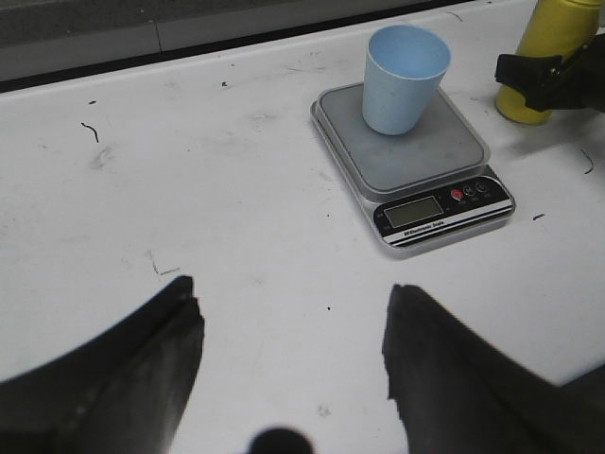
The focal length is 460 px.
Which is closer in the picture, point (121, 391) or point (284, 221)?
point (121, 391)

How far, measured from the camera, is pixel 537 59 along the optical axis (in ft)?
1.521

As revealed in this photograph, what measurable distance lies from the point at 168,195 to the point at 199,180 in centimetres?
3.4

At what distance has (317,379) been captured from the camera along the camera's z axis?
0.365 metres

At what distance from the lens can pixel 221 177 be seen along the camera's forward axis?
0.471m

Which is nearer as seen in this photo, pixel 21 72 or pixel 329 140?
pixel 329 140

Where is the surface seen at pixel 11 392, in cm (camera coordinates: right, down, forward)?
(-4.1, 2.7, 6.6)

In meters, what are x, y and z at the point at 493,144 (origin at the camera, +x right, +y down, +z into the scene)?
(0.215, -0.070, 0.526)

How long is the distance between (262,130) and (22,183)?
0.794ft

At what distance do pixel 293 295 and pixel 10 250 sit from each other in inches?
9.88

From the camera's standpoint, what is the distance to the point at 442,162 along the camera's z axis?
1.494 ft

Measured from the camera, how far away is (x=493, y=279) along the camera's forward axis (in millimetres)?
426

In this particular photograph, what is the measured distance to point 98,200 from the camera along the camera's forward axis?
44.5cm

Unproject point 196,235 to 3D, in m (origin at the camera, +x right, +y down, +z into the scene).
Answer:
(-0.100, 0.028, 0.431)

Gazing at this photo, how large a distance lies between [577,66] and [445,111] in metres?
0.123

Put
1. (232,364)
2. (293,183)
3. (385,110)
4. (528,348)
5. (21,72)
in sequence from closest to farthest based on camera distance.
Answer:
1. (232,364)
2. (528,348)
3. (385,110)
4. (293,183)
5. (21,72)

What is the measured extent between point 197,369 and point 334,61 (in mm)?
528

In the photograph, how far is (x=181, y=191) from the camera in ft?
1.503

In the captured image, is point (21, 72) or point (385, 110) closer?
point (385, 110)

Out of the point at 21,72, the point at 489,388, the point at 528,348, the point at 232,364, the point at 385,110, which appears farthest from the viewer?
the point at 21,72

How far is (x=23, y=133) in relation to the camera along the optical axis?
486 millimetres

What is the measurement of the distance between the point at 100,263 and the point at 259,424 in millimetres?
193

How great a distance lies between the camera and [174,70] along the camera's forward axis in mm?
558
